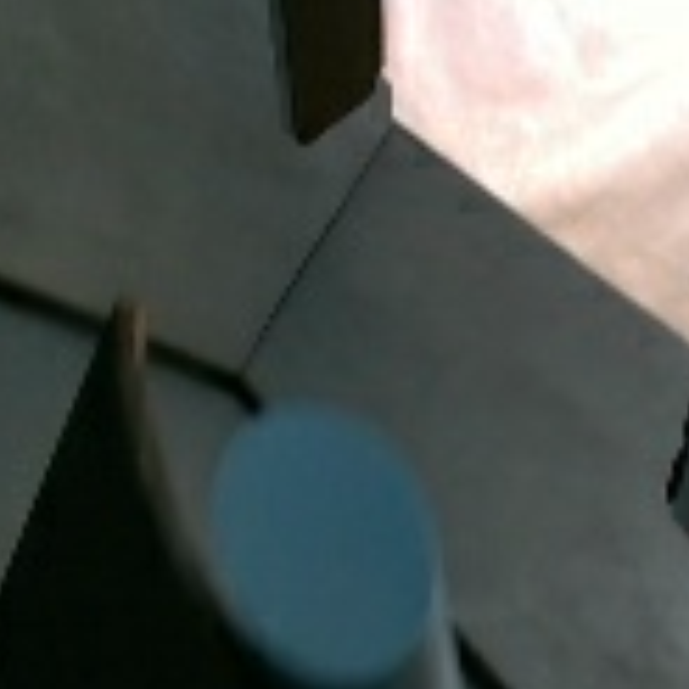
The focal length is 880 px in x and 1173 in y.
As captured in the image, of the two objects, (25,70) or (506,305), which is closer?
(25,70)

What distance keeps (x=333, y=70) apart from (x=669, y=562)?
0.946 ft

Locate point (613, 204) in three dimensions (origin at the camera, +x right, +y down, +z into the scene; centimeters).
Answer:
(18.5, -7.2, 59.4)

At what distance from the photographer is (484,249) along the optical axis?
1.740ft

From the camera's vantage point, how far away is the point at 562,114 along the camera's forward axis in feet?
2.096

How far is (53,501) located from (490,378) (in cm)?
31.9

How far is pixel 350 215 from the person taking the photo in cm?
56.3

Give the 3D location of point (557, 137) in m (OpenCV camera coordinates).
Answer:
(0.155, -0.113, 0.636)

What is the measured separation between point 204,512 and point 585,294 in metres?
0.260

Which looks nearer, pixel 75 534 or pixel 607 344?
pixel 75 534

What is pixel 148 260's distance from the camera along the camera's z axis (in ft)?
1.441

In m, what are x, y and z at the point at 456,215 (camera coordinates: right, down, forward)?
(0.071, -0.060, 0.556)

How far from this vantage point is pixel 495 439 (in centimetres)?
42.9

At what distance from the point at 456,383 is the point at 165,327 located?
147 mm

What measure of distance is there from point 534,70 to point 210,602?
0.581 metres

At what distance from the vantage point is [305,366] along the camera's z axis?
1.558 feet

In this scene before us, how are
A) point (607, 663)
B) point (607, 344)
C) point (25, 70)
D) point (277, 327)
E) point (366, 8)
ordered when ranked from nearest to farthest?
1. point (366, 8)
2. point (607, 663)
3. point (25, 70)
4. point (607, 344)
5. point (277, 327)

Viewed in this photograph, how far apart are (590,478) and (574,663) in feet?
0.271

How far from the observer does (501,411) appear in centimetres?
44.1

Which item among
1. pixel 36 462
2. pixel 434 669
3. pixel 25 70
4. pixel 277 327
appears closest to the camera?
pixel 434 669

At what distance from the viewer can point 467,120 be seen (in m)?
0.692

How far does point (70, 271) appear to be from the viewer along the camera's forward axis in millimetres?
404
